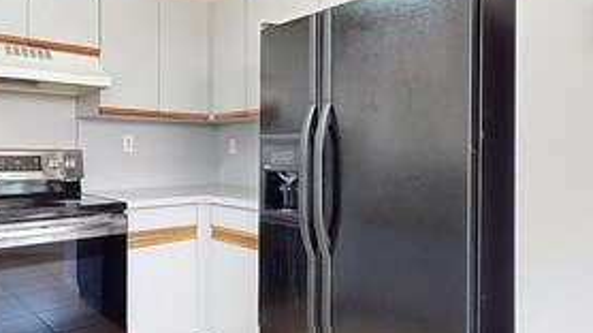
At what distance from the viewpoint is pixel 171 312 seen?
2316mm

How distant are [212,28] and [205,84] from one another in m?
0.37

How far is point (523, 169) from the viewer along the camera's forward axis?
1.34m

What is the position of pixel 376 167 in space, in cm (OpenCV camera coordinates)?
(22, 0, 158)

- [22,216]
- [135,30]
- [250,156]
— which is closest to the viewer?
[22,216]

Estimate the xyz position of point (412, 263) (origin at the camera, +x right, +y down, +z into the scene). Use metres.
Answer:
(0.31, 0.29, 1.52)

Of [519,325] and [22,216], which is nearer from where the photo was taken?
[519,325]

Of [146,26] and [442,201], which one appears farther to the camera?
[146,26]

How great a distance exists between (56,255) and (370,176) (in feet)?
4.31

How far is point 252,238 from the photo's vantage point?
7.31 feet

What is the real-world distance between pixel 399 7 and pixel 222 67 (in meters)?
1.52

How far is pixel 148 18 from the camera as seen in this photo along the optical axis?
8.18 ft

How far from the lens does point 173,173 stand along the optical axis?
2983 millimetres

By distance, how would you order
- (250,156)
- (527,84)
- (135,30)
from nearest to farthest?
(527,84) → (135,30) → (250,156)

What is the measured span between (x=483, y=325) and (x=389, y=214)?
38 centimetres

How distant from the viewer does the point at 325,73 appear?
171cm

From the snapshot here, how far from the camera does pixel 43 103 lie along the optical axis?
2269mm

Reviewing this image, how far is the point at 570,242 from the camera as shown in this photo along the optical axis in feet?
4.24

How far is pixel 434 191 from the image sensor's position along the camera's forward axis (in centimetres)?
147

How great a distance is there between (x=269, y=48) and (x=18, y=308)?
1484 mm

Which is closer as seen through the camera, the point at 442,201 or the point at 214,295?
the point at 442,201

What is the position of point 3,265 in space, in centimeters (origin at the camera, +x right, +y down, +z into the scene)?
(-117, 40, 160)

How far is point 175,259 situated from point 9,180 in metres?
0.95
